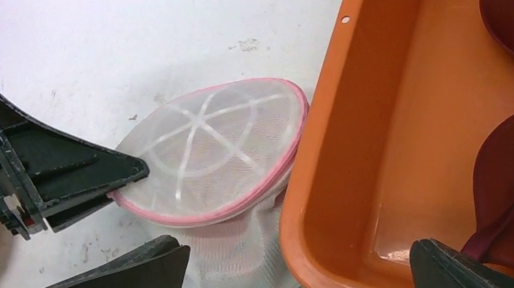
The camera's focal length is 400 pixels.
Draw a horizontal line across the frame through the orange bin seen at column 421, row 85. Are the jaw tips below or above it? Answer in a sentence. The jaw tips appear below the orange bin seen at column 421, row 85 in the frame.
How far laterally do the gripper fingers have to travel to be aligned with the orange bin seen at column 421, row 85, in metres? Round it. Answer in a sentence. The lateral move that lines the hand up with the orange bin is 0.11 metres right.
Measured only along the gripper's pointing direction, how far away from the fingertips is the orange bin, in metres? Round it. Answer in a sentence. In the gripper's forward direction, the gap from the tips to the orange bin measures 0.22 metres.
